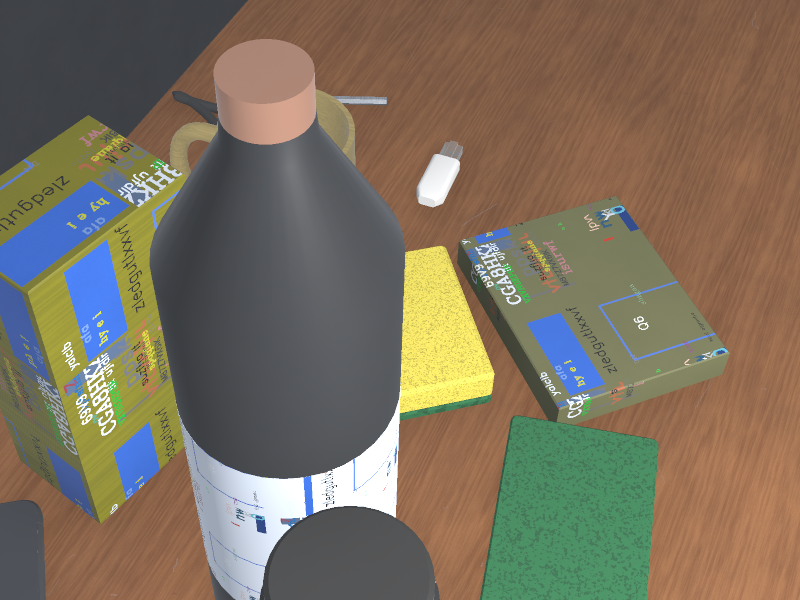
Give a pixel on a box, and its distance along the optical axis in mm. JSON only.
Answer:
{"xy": [589, 311], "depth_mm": 693}

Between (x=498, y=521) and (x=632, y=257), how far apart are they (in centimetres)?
20.1

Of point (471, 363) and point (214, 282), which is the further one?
point (471, 363)

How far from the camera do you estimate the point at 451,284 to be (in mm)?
698

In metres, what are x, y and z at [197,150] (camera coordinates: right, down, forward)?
(-0.130, -0.096, 0.800)

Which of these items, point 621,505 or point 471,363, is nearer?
point 621,505

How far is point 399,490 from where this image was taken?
640mm

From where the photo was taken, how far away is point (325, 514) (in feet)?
1.521

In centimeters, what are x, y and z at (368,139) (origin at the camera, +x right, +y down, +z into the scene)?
(-2.0, -10.4, 81.0)

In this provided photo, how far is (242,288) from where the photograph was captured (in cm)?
39.7

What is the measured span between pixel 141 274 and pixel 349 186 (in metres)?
0.173

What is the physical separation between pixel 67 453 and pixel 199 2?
1075mm

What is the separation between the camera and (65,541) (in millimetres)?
617

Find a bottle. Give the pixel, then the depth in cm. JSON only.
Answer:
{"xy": [279, 318], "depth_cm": 40.0}

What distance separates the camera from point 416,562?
452mm

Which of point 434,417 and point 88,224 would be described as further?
point 434,417

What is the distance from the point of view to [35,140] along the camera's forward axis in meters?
1.327

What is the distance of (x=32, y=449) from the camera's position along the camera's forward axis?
2.031 feet

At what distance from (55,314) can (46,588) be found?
0.164 meters
